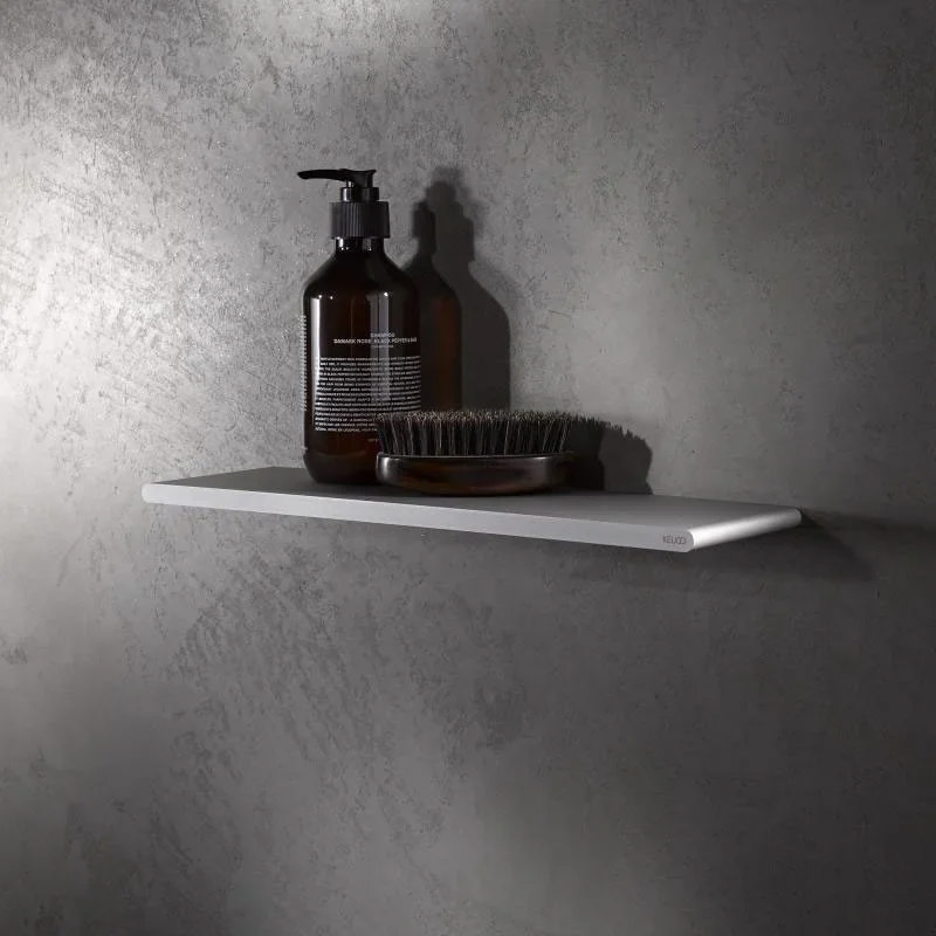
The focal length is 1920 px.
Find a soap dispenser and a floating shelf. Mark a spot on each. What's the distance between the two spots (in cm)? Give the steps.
Soap dispenser: pixel (357, 337), depth ≈ 119.0 cm
Floating shelf: pixel (484, 510), depth ≈ 108.5 cm
Difference across the image ≈ 13.1 cm
Depth difference = 119.0 − 108.5 = 10.5 cm
Straight-line distance = √(difference across the image² + depth difference²) = √(13.1² + 10.5²) = 16.8 cm
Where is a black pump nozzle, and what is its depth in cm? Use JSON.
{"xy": [355, 204], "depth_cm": 120.0}
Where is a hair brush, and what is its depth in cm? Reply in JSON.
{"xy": [474, 452], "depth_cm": 113.5}
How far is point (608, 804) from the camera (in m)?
1.21
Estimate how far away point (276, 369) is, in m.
1.35
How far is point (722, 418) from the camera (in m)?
1.15
